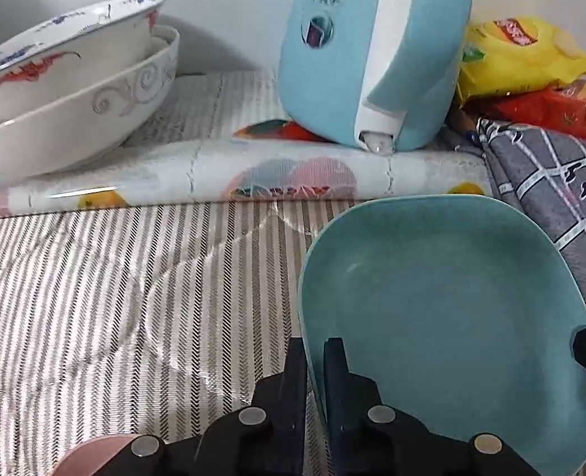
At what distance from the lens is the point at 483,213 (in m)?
0.15

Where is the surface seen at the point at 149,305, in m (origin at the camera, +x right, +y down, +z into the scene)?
(-0.079, 0.036, 0.176)

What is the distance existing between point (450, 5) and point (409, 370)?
166mm

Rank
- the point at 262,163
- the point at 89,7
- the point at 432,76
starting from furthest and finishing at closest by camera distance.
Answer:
the point at 89,7 → the point at 262,163 → the point at 432,76

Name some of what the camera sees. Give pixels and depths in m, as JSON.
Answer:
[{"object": "teal plate", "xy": [448, 320], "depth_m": 0.144}, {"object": "nested bowls", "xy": [70, 102], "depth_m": 0.154}, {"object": "beige-and-brown striped cover", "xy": [56, 309], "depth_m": 0.167}]

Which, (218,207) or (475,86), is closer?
(218,207)

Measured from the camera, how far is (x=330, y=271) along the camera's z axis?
140 millimetres

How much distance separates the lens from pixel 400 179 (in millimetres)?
213

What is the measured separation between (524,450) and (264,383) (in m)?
0.13

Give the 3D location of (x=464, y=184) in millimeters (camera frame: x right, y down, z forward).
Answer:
(120, -39, 218)

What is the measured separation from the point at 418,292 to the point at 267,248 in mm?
93

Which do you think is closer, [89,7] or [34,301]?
[34,301]

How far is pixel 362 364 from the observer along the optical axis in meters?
0.13

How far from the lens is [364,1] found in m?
0.17

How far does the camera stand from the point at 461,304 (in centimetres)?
14.7

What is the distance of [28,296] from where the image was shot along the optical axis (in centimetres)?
16.9

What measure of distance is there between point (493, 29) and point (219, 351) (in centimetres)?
37.7

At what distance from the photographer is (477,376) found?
133 millimetres
